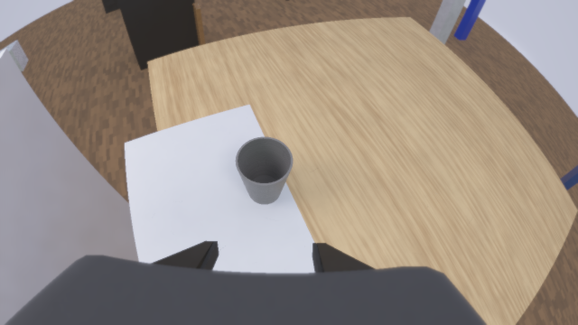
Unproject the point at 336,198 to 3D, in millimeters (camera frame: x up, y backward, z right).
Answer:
(-61, -446, 81)

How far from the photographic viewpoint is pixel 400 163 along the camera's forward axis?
496 millimetres

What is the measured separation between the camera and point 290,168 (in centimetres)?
36.1

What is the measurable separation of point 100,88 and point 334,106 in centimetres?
182.5

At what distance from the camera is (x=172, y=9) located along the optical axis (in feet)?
4.633

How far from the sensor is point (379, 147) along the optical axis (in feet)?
1.683

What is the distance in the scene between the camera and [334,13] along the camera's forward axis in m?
2.301

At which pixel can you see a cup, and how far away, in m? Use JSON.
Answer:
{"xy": [264, 168], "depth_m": 0.439}

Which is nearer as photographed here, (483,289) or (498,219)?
(483,289)

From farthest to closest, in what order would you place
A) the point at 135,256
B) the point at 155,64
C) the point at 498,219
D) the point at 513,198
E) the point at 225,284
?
the point at 135,256 > the point at 155,64 > the point at 513,198 > the point at 498,219 > the point at 225,284

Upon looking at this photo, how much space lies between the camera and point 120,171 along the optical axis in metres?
1.220

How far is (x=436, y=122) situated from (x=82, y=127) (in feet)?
6.181

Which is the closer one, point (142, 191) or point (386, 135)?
point (142, 191)

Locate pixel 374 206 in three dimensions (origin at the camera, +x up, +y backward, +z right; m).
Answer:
(-0.077, -0.443, 0.149)

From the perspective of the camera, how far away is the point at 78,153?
705 millimetres

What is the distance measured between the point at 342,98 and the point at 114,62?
202.0cm

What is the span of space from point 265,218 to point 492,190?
0.508 meters

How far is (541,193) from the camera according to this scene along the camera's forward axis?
487 millimetres
